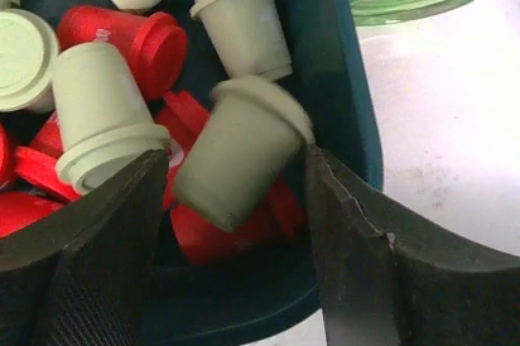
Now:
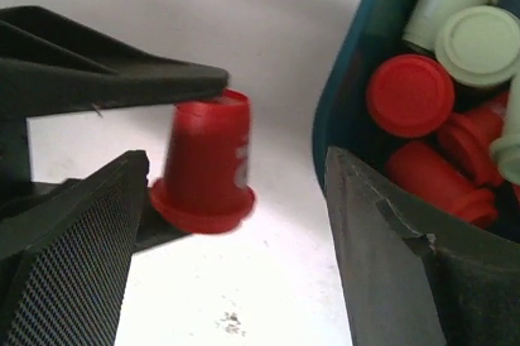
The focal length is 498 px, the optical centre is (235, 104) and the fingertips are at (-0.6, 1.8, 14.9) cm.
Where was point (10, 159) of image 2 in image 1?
out of view
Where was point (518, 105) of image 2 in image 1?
[66, 111]
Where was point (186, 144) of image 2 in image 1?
out of view
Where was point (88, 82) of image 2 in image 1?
out of view
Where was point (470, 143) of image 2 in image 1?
[43, 175]
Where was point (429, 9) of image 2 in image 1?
out of view
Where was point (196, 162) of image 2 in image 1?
out of view
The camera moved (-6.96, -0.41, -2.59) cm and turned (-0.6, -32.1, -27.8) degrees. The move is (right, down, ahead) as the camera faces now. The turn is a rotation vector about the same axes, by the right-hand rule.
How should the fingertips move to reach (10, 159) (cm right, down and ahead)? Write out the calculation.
In image 1: out of view, so can't triangulate
Depth ~ 18.6 cm
Right of the camera = (x - centre x) * depth / focal length = (10 - 235) * 18.6 / 498 = -8.4 cm
Down from the camera = (y - centre y) * depth / focal length = (159 - 104) * 18.6 / 498 = 2.1 cm
Offset = (right, down, depth) - fingertips = (-8.4, 2.1, 18.6) - (-0.6, 1.8, 14.9) = (-7.8, 0.3, 3.7) cm
Between the fingers? no
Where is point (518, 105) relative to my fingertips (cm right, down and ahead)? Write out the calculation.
In image 1: (66, 111)
Lens distortion: small
Without the rotation = (66, 111) rotated by (0.6, 32.1, 27.8) degrees = (360, 95)
Parallax in x = 360 - 518 = -158 px
Pixels from centre = 360 - 235 = 125 px
Depth = (focal length * move right - pixels from centre * move ahead) / parallax = (498 * (-6.96) - 125 * (-2.59)) / (-158) = (-3466.08 - (-323.75)) / (-158) = -3142.33 / (-158) = 19.9 cm
Right of the camera = (x - centre x) * depth / focal length = (518 - 235) * 19.9 / 498 = 11.3 cm
Down from the camera = (y - centre y) * depth / focal length = (105 - 104) * 19.9 / 498 = 0.0 cm
Offset = (right, down, depth) - fingertips = (11.3, 0.0, 19.9) - (-0.6, 1.8, 14.9) = (11.9, -1.8, 5.0) cm
Between the fingers? no
